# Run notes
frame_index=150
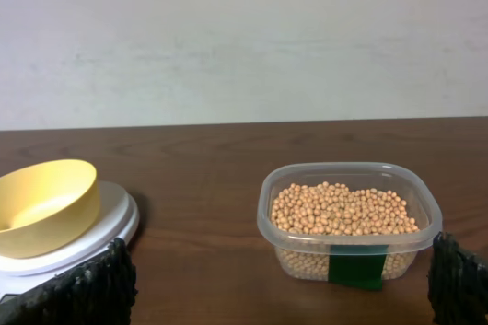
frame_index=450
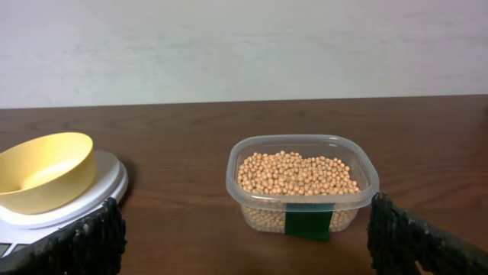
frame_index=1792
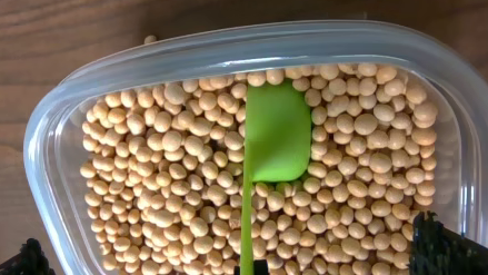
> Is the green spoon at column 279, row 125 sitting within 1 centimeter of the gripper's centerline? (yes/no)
No.
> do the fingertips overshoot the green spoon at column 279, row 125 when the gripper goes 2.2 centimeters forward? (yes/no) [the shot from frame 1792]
No.
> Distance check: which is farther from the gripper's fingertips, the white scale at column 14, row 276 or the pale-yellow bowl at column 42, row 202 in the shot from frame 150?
The pale-yellow bowl.
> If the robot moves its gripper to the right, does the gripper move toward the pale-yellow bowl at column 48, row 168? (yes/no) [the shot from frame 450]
No.
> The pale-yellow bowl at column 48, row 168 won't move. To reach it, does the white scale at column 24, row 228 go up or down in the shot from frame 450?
Up.
